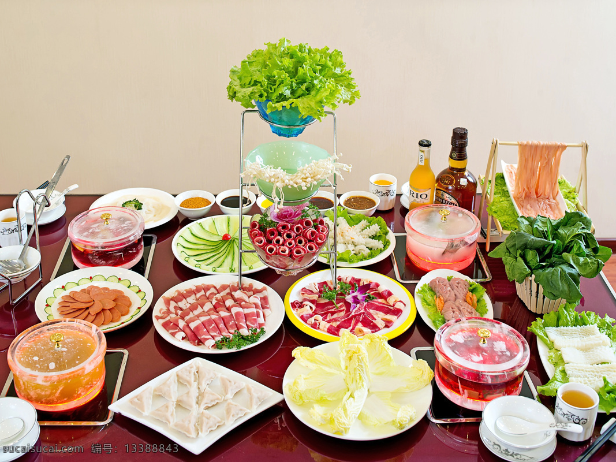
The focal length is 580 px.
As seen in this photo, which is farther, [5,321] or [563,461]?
[5,321]

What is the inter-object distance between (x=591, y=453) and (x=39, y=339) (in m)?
1.73

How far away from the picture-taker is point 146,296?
2.28m

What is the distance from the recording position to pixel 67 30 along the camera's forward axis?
3.96 m

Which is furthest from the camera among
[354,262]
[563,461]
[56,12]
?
[56,12]

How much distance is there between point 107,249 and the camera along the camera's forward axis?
248cm

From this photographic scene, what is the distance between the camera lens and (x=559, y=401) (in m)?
1.70

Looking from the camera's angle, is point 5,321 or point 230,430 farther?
point 5,321

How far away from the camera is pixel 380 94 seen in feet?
13.9

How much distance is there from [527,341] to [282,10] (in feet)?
9.29

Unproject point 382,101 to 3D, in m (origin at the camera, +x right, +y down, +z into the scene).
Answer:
(0.55, -0.95, 4.26)

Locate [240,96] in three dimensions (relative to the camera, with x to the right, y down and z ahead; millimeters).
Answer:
(-232, -463, 1980)

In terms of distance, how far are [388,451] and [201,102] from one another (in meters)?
3.15

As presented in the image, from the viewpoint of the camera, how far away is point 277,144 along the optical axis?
7.00 ft

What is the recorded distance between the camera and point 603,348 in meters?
1.96

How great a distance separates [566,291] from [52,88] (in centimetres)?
366

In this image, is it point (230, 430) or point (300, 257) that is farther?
point (300, 257)

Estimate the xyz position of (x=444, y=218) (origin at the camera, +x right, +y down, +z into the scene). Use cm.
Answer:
(59, -6, 253)

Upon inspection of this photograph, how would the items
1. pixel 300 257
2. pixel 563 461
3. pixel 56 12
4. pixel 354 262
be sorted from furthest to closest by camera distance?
pixel 56 12, pixel 354 262, pixel 300 257, pixel 563 461

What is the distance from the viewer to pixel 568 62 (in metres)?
4.20

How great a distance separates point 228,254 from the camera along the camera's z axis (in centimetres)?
262

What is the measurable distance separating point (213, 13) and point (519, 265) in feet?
9.21

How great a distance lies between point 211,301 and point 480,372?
1.04 meters
